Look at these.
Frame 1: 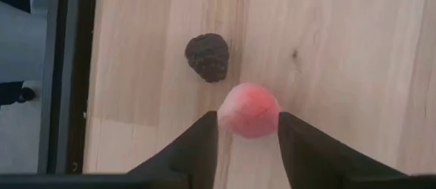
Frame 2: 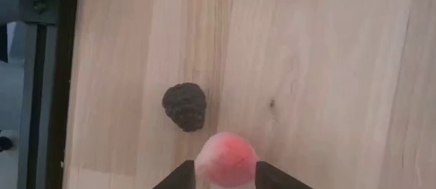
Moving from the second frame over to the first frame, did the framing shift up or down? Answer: Down
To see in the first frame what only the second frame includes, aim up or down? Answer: Up
